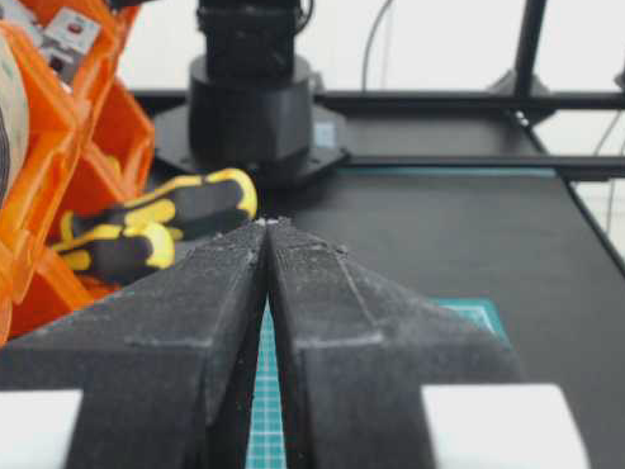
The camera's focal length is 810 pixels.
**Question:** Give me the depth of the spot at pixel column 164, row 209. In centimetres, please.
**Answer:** Roughly 39.4 cm.

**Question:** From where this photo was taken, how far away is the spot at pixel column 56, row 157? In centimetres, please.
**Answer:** I'd estimate 28.7 cm.

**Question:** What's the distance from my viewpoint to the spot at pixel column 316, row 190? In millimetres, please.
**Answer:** It's 779 mm away.

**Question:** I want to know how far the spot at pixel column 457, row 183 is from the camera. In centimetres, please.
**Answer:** Roughly 80.2 cm from the viewpoint.

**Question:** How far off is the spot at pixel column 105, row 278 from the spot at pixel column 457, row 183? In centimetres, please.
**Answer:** 49.9 cm or so.

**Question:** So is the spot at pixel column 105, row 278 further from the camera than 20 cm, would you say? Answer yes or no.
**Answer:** Yes

